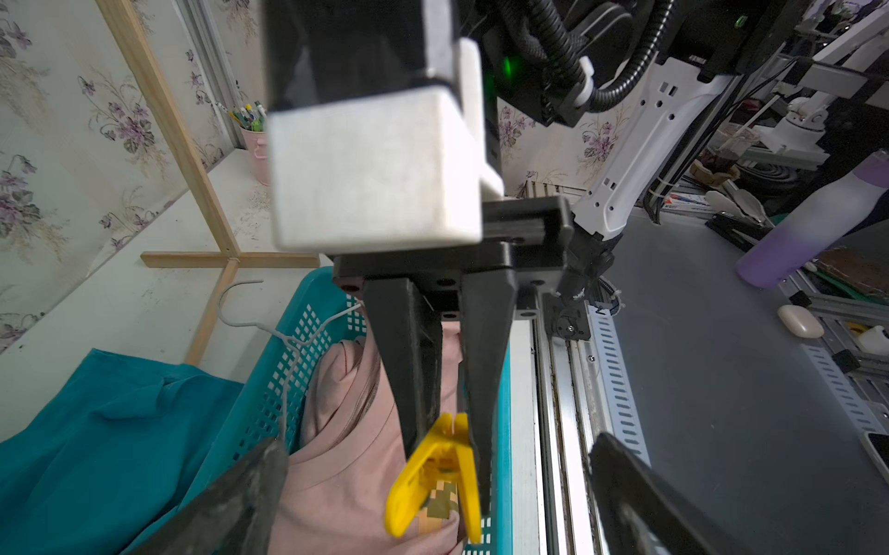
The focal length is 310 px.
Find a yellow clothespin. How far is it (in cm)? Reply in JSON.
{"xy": [442, 459], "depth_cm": 11.1}
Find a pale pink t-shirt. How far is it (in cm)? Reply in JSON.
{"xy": [347, 465], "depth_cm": 29.9}
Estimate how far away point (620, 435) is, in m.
0.41
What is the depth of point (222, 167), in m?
0.70
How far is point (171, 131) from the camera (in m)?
0.37
